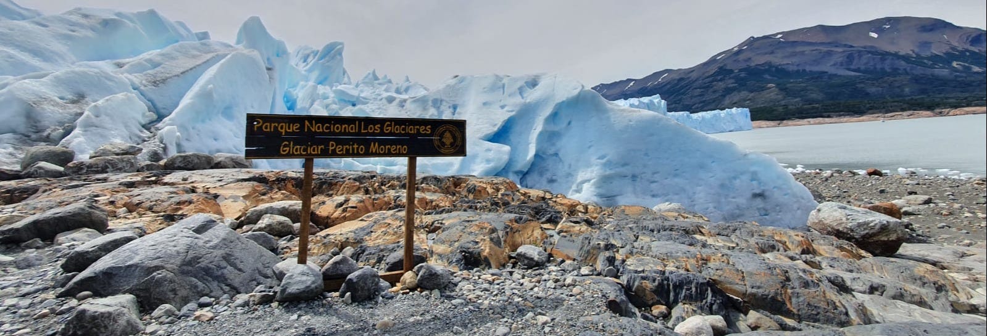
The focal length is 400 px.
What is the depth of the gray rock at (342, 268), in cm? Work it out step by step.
Edge pixels: (323, 279), (352, 259)
Real size: about 26.0 cm
Size in the image = sqrt((352 - 323)^2 + (279 - 259)^2) = 35 px
Depth = focal length * real size / size in the image = 400 * 26.0 / 35 = 297.1 cm
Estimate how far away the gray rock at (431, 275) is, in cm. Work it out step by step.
Edge pixels: (416, 276), (452, 276)
Real size: about 26.6 cm
Size in the image = 452 - 416 = 36 px
Depth = focal length * real size / size in the image = 400 * 26.6 / 36 = 295.6 cm
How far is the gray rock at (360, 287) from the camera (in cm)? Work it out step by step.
Edge pixels: (339, 290), (381, 290)
Real size: about 29.2 cm
Size in the image = 381 - 339 = 42 px
Depth = focal length * real size / size in the image = 400 * 29.2 / 42 = 278.1 cm
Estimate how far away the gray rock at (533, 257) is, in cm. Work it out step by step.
Edge pixels: (513, 252), (548, 261)
Real size: about 33.6 cm
Size in the image = sqrt((548 - 513)^2 + (261 - 252)^2) = 36 px
Depth = focal length * real size / size in the image = 400 * 33.6 / 36 = 373.3 cm
